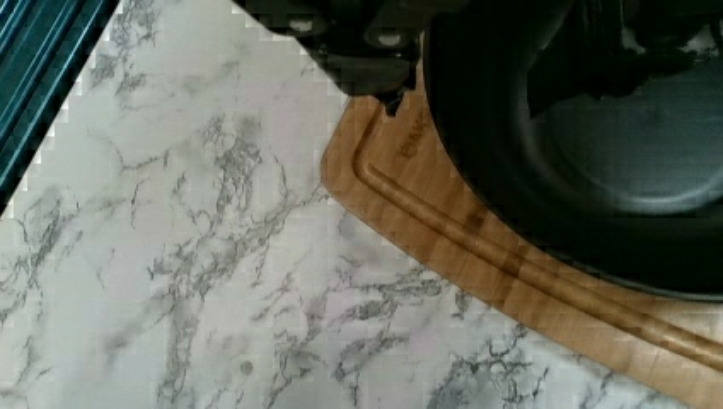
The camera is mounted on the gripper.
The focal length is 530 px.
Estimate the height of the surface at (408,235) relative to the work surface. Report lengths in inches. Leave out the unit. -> 0.8
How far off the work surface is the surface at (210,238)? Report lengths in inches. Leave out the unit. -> 0.0
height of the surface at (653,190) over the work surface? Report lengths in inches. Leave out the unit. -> 0.7
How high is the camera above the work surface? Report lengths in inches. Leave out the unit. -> 9.9
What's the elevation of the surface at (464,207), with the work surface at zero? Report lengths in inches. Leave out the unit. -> 0.7
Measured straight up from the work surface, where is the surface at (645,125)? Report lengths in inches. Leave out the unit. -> 0.7
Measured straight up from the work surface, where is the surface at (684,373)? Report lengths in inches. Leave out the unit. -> 0.7
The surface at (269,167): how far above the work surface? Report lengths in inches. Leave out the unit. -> 0.0
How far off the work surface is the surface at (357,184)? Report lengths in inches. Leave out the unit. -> 0.8
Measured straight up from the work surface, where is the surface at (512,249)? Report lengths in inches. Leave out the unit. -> 0.7
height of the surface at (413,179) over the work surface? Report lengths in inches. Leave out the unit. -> 0.7
